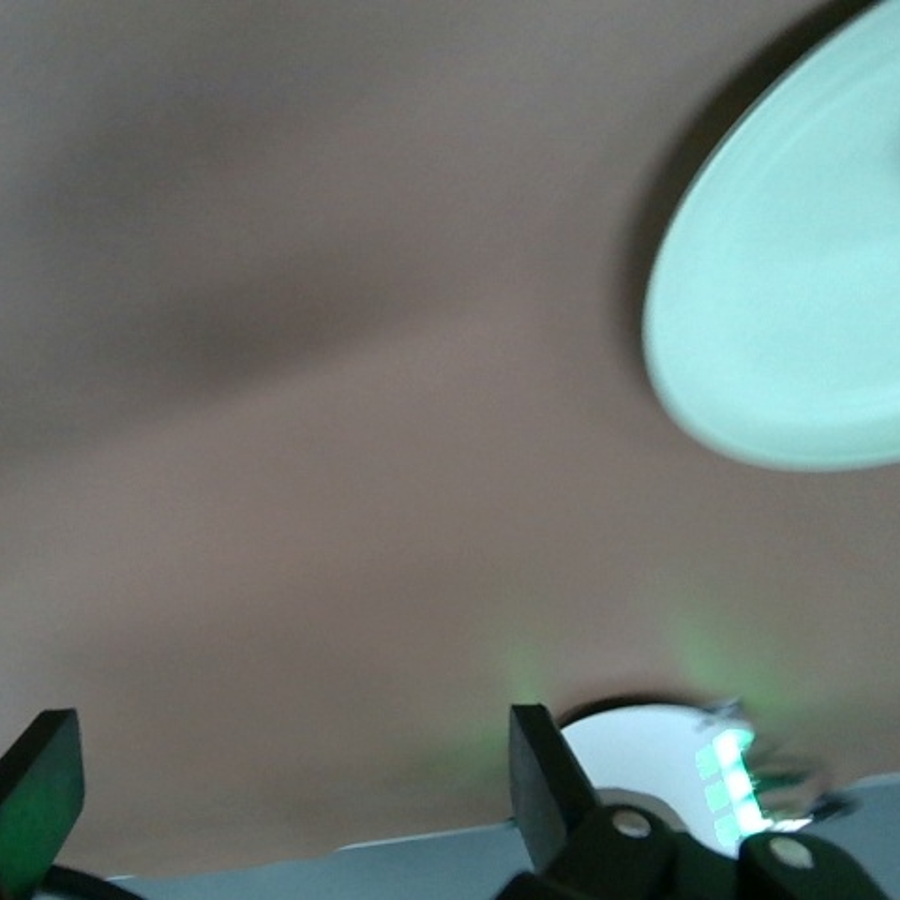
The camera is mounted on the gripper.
**Question:** In the wrist view, how should the gripper be shifted to sit in line with the green plate at (809, 300)? Round it. Tell me briefly.
**Answer:** About 22 centimetres right and 11 centimetres up.

**Question:** Forward distance along the tool axis, fingertips to the green plate at (809, 300)? Round it. Tell me briefly.
**Answer:** About 17 centimetres, forward only.

